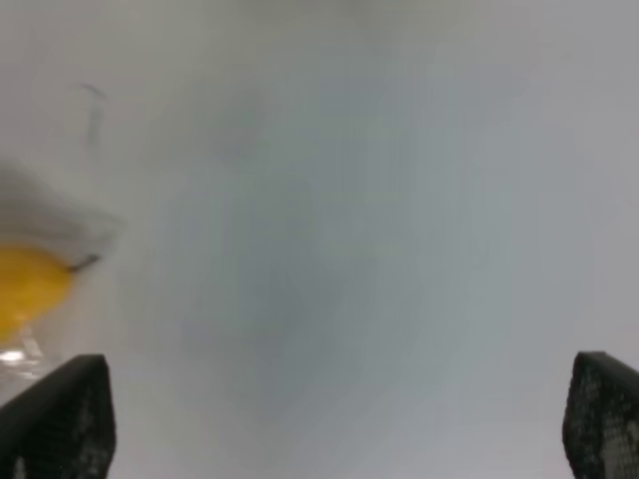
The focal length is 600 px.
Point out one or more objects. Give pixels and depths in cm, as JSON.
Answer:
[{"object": "bag", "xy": [35, 289], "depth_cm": 35.9}]

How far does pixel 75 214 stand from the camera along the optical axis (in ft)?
1.332

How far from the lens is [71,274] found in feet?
1.264

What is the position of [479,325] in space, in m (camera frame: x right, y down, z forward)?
(0.106, 0.054, 0.396)

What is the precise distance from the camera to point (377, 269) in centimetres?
40.2

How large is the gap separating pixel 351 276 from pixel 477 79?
0.552 feet

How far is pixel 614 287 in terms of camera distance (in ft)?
1.321

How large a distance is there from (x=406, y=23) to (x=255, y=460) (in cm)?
31.7

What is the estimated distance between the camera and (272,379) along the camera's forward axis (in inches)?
15.24

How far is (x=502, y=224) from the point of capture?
16.13 inches

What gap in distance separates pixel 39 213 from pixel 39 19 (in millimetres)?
141

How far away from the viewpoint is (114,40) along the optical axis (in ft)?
1.405

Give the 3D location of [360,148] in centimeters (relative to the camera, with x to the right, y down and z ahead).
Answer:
(3.0, -6.6, 41.8)

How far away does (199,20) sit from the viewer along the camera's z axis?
1.419 ft

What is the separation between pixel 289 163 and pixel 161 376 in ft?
0.539
